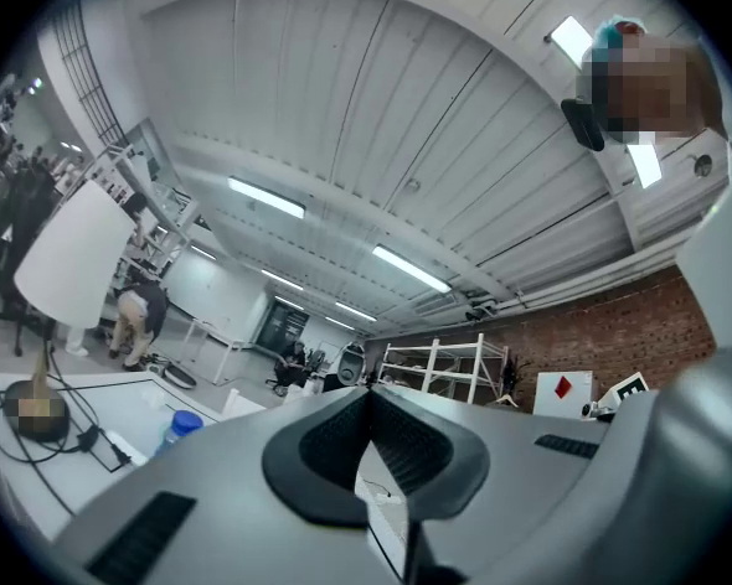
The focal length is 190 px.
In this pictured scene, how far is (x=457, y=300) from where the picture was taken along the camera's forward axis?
3008 mm

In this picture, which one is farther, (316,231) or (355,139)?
(316,231)

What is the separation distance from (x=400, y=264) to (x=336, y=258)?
5.390 feet

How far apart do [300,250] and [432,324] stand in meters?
3.40

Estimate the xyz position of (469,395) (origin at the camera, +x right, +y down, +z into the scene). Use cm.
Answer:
(128.1, 128.4, 196.0)

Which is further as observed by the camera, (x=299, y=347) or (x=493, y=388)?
(x=299, y=347)

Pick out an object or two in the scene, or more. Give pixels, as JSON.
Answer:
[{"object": "bottle", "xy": [186, 425]}]

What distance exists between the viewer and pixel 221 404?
179.6cm

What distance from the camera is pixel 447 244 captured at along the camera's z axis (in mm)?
2345

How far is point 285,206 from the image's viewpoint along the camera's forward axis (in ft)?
6.90

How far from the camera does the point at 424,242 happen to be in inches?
89.75

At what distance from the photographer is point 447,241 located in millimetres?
2280

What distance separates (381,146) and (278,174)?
1.26m

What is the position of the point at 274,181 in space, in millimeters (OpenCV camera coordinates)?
(-1277, -1561, 2252)

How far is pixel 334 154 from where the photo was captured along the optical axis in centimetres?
168.8

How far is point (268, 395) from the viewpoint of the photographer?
118.53 inches

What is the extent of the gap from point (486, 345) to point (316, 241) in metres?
3.24

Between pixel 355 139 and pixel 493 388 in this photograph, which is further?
pixel 493 388
